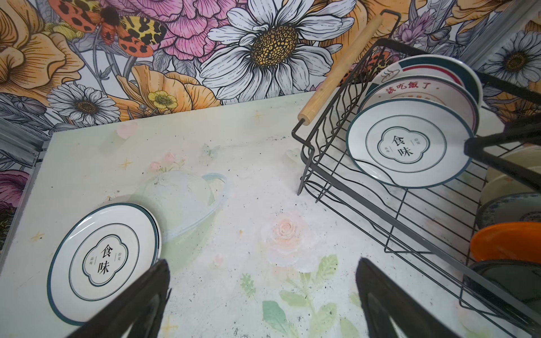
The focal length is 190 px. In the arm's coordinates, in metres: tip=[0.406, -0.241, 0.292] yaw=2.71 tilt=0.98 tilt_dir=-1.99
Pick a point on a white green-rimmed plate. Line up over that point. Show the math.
White green-rimmed plate: at (440, 66)
Going straight down, the gripper lands at: (266, 275)
Error right in the image ≈ 0.301 m
Error up in the image ≈ 0.283 m
Image right, in the arm's axes = (cos(yaw), sin(yaw)) = (cos(2.71), sin(2.71)) = (-0.908, 0.418)
Image up, in the arm's axes = (-sin(yaw), cos(yaw)) = (-0.418, -0.908)
Move = error right * image right + error up * image up = 0.301 * (-0.908, 0.418) + 0.283 * (-0.418, -0.908) = (-0.392, -0.131) m
Goal = tip + move = (0.406, -0.241) + (-0.392, -0.131) = (0.014, -0.372) m
Length of the move = sqrt((-0.392)^2 + (-0.131)^2) = 0.413 m
Lined up to begin with (within 0.02 m)? 0.413 >= 0.02, so no
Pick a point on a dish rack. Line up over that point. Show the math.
Dish rack: at (423, 228)
Going straight down, the gripper lands at: (266, 275)
Error right in the image ≈ 0.303 m
Error up in the image ≈ 0.069 m
Image right, in the arm's axes = (cos(yaw), sin(yaw)) = (cos(2.71), sin(2.71)) = (-0.908, 0.418)
Image up, in the arm's axes = (-sin(yaw), cos(yaw)) = (-0.418, -0.908)
Move = error right * image right + error up * image up = 0.303 * (-0.908, 0.418) + 0.069 * (-0.418, -0.908) = (-0.304, 0.064) m
Goal = tip + move = (0.406, -0.241) + (-0.304, 0.064) = (0.102, -0.177) m
Length of the move = sqrt((-0.304)^2 + 0.064^2) = 0.311 m
Lined up to begin with (within 0.02 m)? 0.311 >= 0.02, so no
